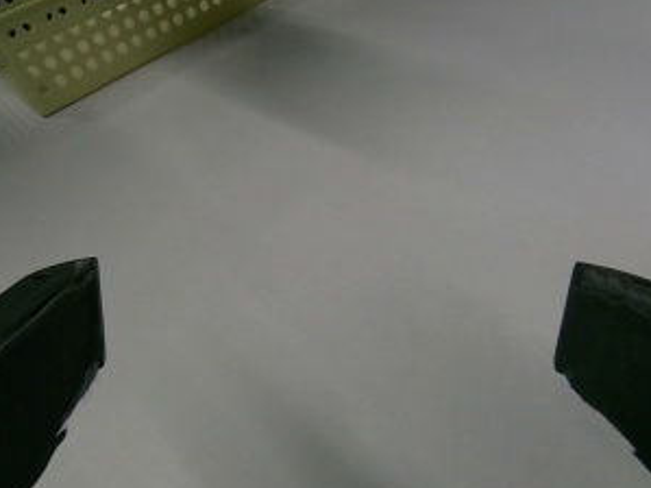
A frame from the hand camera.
Distance between the point at [477, 70] and the point at [57, 212] please
Report lengths in cm.

Looks like 27.5 cm.

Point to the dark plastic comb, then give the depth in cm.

I'd need a view that shows the dark plastic comb, and this one doesn't.

Give the pixel coordinates of the basket.

[90, 31]

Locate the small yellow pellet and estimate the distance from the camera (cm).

I don't see the small yellow pellet anywhere in the frame.

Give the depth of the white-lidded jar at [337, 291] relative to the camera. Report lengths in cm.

I can't find the white-lidded jar in this picture.

